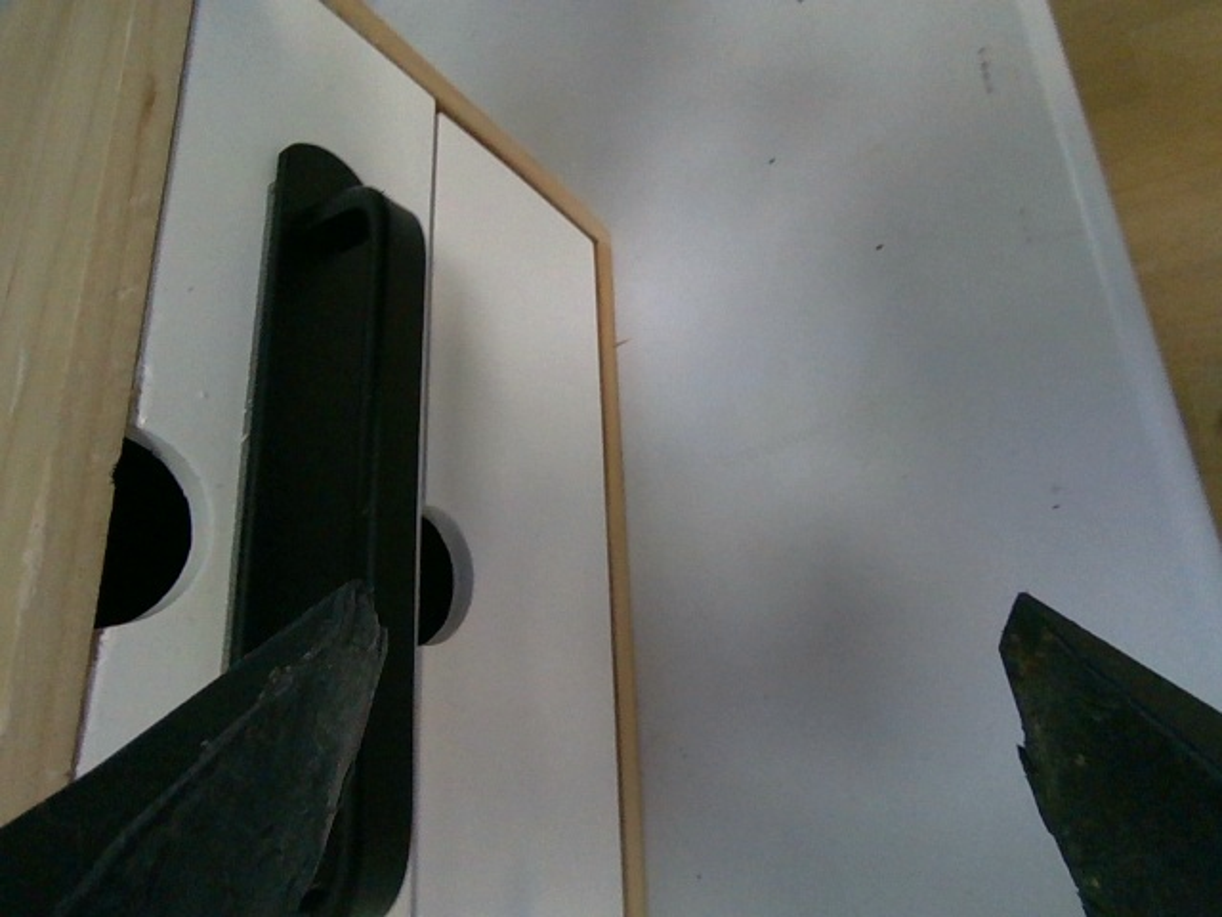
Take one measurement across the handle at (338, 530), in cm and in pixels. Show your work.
Physical size ≈ 4.3 cm
Opposite edges: (241, 528), (418, 533)
Apparent size = sqrt((418 - 241)^2 + (533 - 528)^2) = 177 px
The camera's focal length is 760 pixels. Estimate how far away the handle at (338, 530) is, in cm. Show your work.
Distance = focal length * physical size / apparent size = 760 * 4.3 / 177 = 18.5 cm
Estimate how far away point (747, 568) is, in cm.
30.7
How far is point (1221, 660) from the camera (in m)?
0.218
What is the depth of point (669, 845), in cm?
30.0
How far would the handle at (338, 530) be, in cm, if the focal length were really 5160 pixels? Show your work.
Distance = focal length * physical size / apparent size = 5160 * 4.3 / 177 = 125.4 cm
